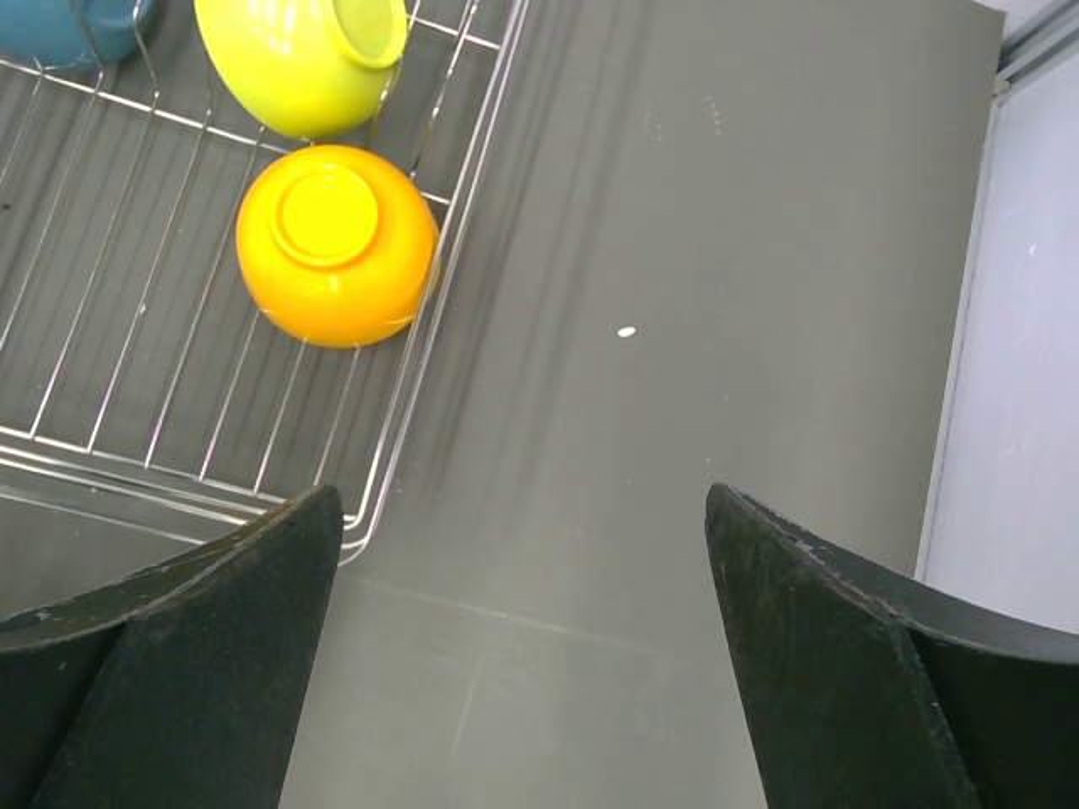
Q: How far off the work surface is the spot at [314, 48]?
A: Its height is 10.0 centimeters.
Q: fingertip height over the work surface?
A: The tips are 25.5 centimeters up.
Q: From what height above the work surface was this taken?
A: It's 40.5 centimeters up.
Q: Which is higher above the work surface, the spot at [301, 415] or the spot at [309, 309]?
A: The spot at [309, 309] is higher.
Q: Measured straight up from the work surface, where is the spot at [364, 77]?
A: Its height is 8.4 centimeters.
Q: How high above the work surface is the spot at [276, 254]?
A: It's 7.5 centimeters up.
